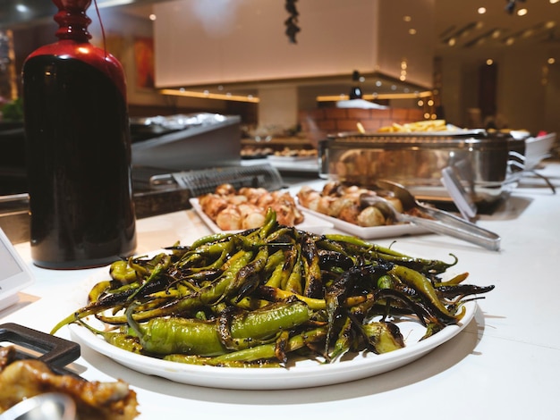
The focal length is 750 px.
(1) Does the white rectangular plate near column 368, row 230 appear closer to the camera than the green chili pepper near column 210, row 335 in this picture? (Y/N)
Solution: N
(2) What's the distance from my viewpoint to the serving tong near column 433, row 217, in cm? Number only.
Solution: 114
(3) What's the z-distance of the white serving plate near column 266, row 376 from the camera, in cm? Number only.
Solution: 63
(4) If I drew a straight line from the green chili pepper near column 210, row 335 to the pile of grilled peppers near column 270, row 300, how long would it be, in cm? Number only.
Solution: 8
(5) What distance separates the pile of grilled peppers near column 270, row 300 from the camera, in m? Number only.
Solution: 0.72
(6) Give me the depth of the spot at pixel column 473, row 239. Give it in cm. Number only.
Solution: 108
